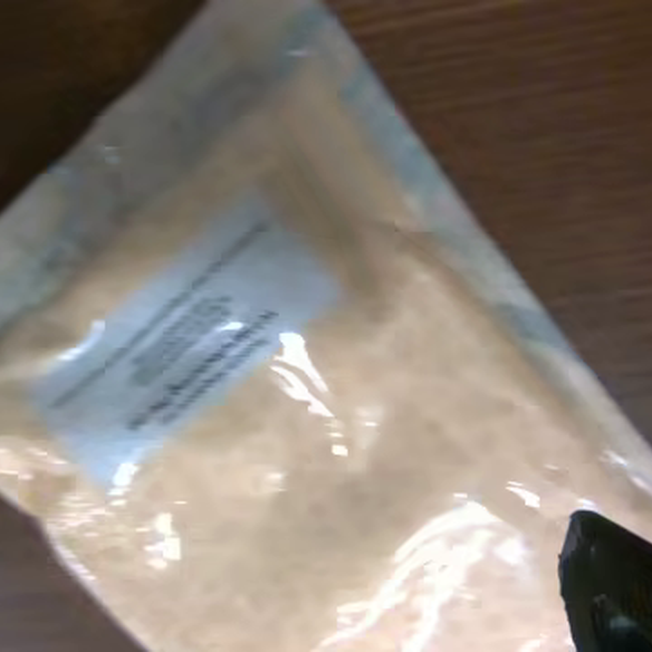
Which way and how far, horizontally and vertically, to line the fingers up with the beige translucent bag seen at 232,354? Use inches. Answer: left 0.4 and up 0.2
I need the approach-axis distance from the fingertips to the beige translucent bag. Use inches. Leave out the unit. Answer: 2.2
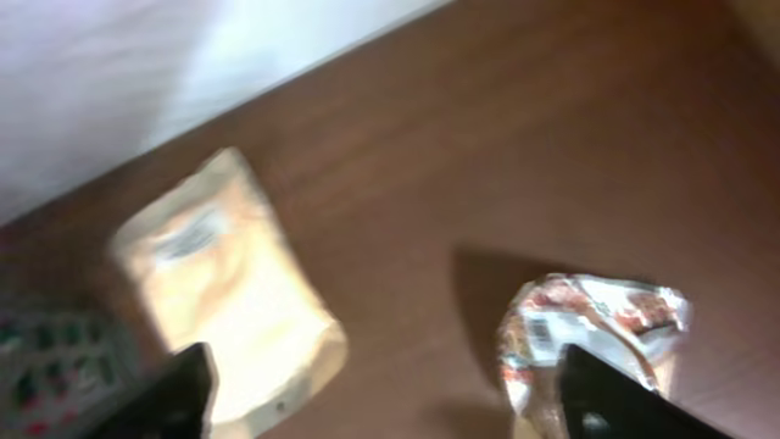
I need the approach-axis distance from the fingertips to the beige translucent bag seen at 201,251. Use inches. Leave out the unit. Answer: 9.2
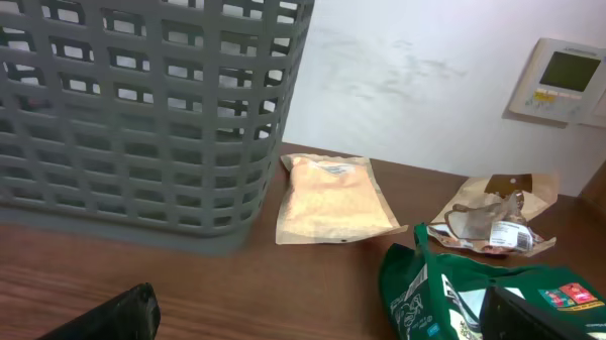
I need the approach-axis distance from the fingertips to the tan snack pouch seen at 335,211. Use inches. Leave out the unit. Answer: 11.7
